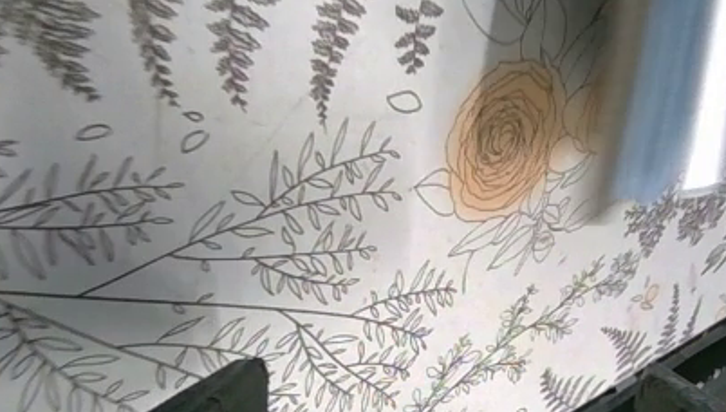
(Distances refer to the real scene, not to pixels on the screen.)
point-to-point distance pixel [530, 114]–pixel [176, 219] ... 3.6 inches
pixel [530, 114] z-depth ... 7.4 inches
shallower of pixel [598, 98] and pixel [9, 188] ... Pixel [9, 188]
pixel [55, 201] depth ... 5.0 inches
